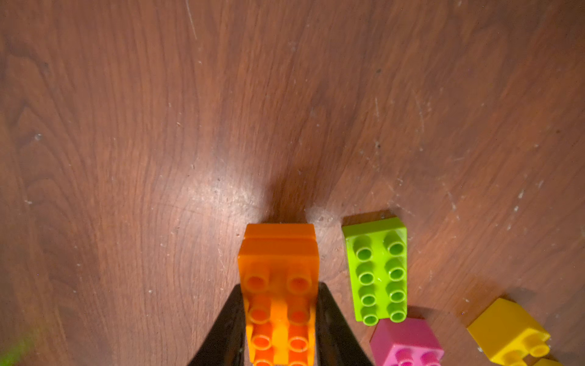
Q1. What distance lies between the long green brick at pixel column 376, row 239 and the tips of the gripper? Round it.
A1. approx. 5 centimeters

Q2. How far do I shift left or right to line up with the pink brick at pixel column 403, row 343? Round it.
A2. right by 7 centimeters

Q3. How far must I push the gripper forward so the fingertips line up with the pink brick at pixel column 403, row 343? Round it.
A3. approx. 1 centimeter

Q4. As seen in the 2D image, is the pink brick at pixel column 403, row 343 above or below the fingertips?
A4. below

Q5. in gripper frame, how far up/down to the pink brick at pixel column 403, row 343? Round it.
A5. down by 5 centimeters

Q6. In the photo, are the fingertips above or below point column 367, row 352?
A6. above

